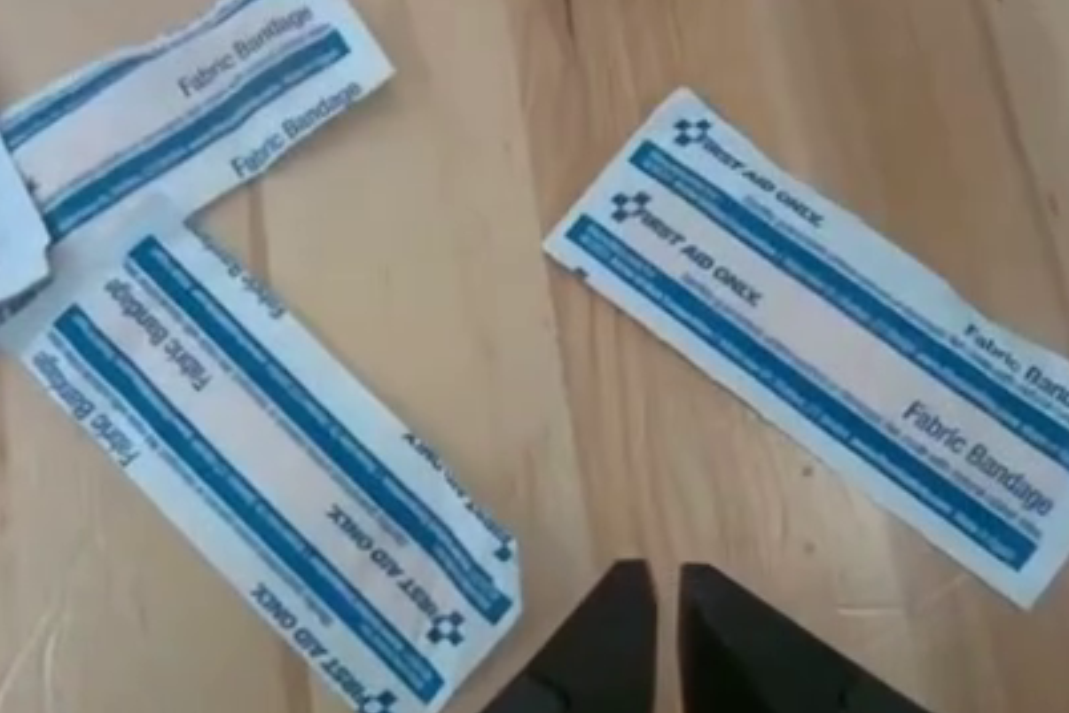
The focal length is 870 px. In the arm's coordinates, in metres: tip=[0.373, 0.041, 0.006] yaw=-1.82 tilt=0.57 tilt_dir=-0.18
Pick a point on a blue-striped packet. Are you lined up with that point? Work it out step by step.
Blue-striped packet: at (987, 440)
Going straight down, the gripper lands at: (660, 597)
Error right in the picture ≈ 0.051 m
Error up in the picture ≈ 0.023 m
Picture right, in the arm's axes = (cos(yaw), sin(yaw)) = (cos(-1.82), sin(-1.82)) = (-0.247, -0.969)
Picture up, in the arm's axes = (-sin(yaw), cos(yaw)) = (0.969, -0.247)
Move = error right · picture right + error up · picture up = 0.051 · (-0.247, -0.969) + 0.023 · (0.969, -0.247) = (0.010, -0.055) m
Goal = tip + move = (0.373, 0.041) + (0.010, -0.055) = (0.383, -0.014) m
Distance to move = √(0.010² + (-0.055)²) = 0.056 m
Lined up (within 0.02 m)? 0.056 ≥ 0.02, so no
